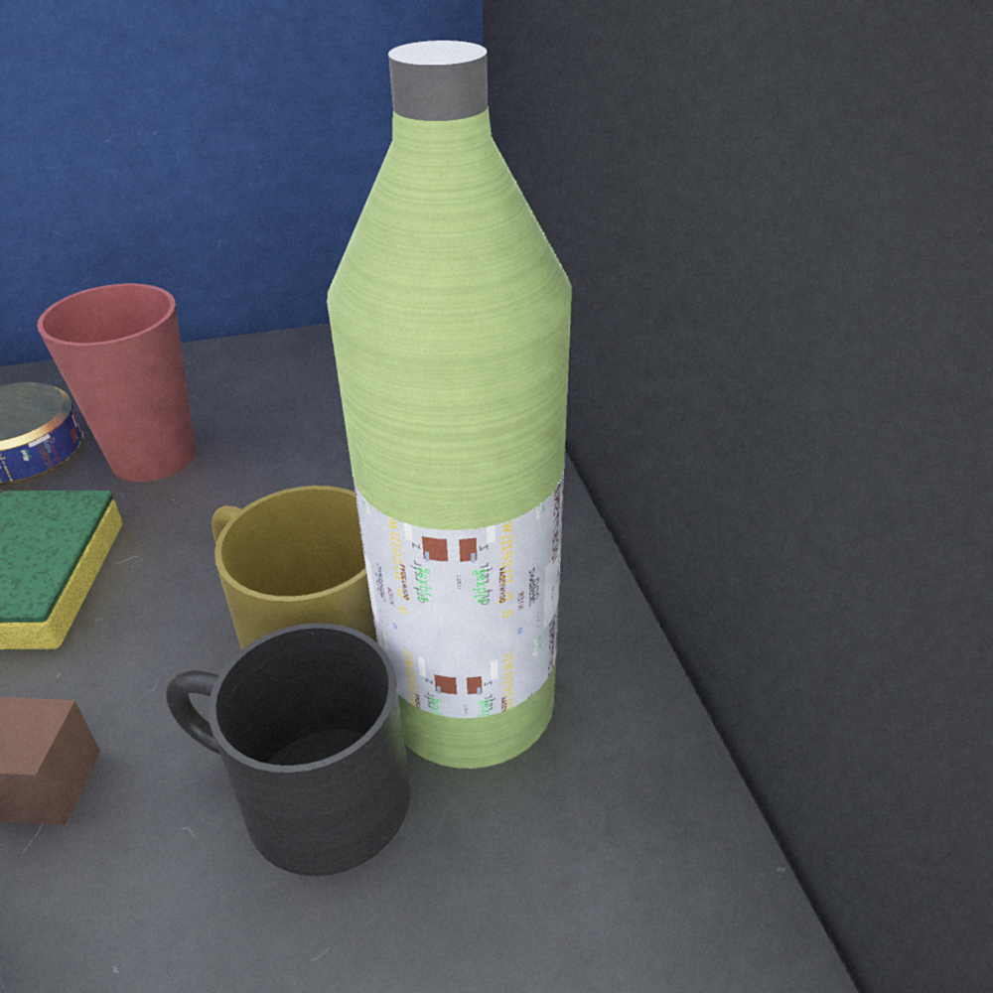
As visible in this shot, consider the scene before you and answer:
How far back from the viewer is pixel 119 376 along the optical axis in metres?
0.552

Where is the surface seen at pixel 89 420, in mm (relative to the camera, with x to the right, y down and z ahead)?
(-268, -50, 583)

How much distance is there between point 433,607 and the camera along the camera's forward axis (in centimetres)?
36.4

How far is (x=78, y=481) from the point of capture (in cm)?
61.6

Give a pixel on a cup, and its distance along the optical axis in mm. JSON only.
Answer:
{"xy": [125, 375], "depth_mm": 553}

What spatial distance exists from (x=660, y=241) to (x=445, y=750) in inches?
10.49

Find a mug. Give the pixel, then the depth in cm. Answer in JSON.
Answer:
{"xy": [304, 721], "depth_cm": 43.8}

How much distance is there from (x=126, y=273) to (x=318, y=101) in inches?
8.30

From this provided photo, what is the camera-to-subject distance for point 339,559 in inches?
19.82

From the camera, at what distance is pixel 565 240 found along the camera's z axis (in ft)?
1.881

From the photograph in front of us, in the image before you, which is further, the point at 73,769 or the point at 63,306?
the point at 63,306

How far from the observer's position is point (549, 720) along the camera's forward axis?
0.455m

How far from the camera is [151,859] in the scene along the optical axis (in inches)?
15.73

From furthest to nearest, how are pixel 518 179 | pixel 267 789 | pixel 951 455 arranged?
pixel 518 179 > pixel 267 789 > pixel 951 455

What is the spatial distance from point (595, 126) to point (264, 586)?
313 mm

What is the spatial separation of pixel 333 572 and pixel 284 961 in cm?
20.8

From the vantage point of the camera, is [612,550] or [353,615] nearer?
[353,615]

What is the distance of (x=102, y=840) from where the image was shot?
40.7 centimetres

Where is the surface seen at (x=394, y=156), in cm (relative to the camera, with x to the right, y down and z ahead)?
(-3.2, -10.8, 28.2)
